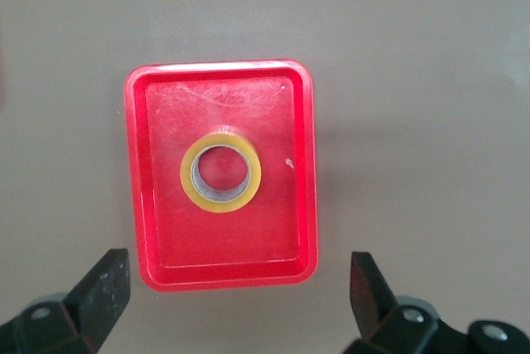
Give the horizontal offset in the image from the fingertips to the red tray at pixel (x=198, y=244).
Left 9 centimetres
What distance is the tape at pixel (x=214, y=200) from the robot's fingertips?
38 centimetres
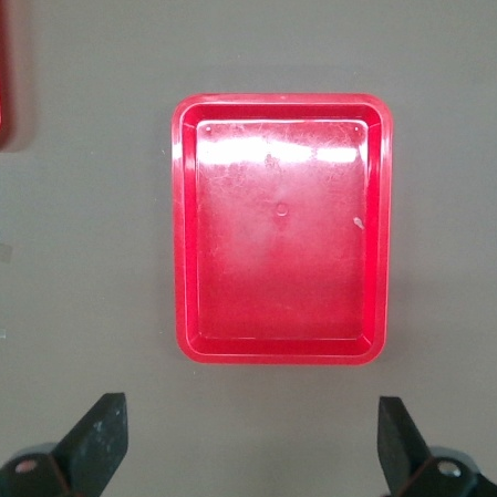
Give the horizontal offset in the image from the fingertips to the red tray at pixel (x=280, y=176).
Right 1 centimetre
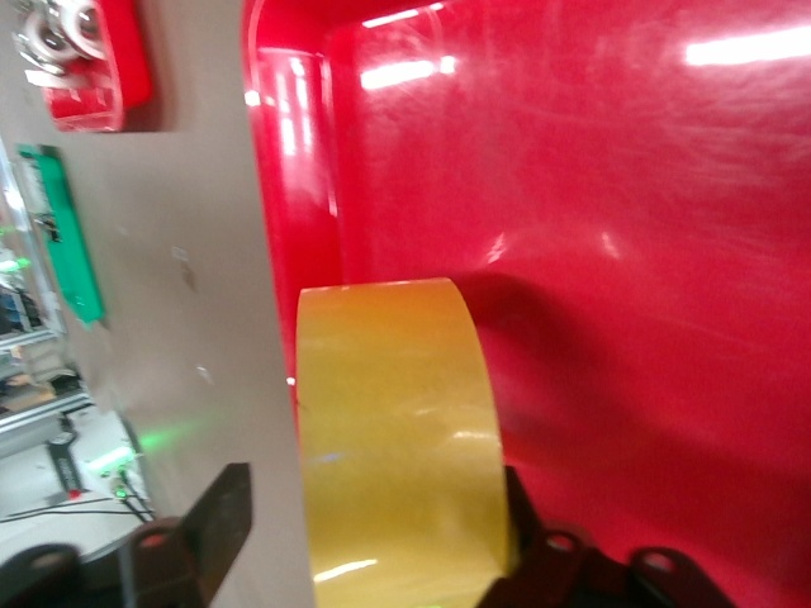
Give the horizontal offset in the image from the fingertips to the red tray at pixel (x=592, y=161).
Right 6 centimetres
